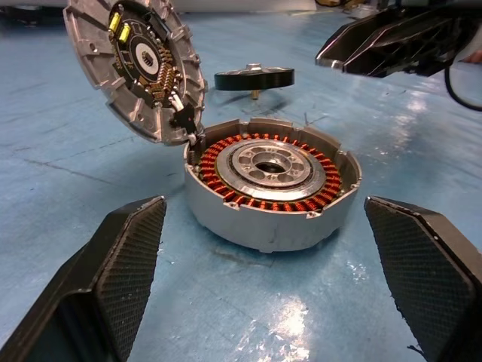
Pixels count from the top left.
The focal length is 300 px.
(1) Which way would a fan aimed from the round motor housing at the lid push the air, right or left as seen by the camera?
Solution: Left
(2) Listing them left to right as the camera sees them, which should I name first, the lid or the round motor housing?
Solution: The lid
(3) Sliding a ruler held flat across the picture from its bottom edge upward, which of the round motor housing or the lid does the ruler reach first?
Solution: The round motor housing
